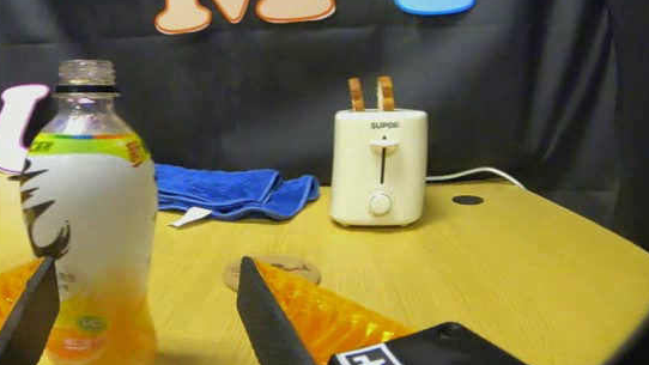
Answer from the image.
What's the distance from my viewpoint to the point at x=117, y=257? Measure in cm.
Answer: 11.9
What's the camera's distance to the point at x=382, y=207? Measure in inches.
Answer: 16.6
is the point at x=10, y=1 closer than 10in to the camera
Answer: No
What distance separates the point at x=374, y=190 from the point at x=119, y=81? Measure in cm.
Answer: 52.4
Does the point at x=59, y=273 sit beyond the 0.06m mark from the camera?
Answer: Yes
